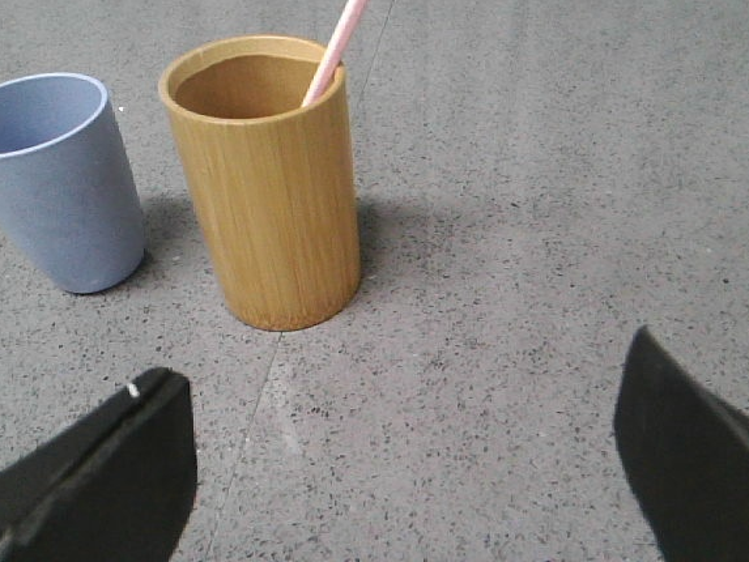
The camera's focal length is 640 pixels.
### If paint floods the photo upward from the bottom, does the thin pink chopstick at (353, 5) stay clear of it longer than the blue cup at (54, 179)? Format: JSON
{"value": "yes"}

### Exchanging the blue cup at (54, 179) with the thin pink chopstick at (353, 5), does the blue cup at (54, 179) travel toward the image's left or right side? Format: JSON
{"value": "right"}

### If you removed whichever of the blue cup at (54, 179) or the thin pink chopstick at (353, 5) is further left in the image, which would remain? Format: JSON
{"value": "the thin pink chopstick"}

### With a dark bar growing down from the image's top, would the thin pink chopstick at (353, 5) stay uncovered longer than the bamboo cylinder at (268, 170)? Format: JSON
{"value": "no"}

